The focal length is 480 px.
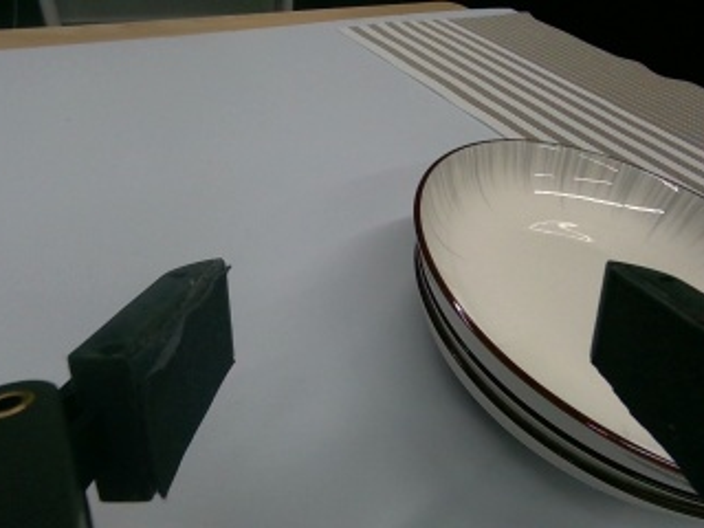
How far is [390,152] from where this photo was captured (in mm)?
313

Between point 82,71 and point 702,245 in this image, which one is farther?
point 82,71

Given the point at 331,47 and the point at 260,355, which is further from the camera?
the point at 331,47

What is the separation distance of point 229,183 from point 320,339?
11.5cm

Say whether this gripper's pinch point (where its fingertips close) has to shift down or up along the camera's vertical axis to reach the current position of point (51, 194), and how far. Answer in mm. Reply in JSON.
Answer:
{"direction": "up", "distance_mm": 42}

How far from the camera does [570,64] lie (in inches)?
19.24

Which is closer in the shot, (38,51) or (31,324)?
(31,324)

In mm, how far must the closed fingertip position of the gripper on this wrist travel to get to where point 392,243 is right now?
137

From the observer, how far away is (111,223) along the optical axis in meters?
0.229

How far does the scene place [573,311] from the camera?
0.219 meters

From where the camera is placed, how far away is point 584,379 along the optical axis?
0.190m

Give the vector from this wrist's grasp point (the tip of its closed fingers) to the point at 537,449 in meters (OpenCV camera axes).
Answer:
(0.045, 0.051, 0.034)

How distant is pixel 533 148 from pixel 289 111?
17.1 cm

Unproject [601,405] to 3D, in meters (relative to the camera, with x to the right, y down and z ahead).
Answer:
(0.095, 0.054, 0.177)

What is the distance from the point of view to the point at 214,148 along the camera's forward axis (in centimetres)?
28.9

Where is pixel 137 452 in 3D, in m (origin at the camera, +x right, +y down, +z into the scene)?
(-0.029, 0.026, 0.066)

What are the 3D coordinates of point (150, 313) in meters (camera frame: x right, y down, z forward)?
(-0.031, 0.008, 0.074)

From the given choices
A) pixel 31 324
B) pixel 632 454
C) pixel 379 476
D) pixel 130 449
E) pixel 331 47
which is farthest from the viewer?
pixel 331 47

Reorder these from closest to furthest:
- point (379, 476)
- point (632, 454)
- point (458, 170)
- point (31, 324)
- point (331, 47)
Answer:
1. point (632, 454)
2. point (379, 476)
3. point (31, 324)
4. point (458, 170)
5. point (331, 47)

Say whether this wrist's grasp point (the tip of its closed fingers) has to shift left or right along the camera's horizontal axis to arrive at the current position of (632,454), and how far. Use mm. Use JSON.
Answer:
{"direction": "right", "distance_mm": 50}

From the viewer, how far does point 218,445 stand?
16.0 centimetres

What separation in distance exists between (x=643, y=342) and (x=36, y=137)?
30.8 centimetres

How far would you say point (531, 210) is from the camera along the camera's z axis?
9.76 inches

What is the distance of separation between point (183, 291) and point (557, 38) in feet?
1.999

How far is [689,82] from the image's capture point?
1.664 ft

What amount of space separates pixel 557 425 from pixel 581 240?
14.7cm

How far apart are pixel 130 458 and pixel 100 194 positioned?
21.2 cm
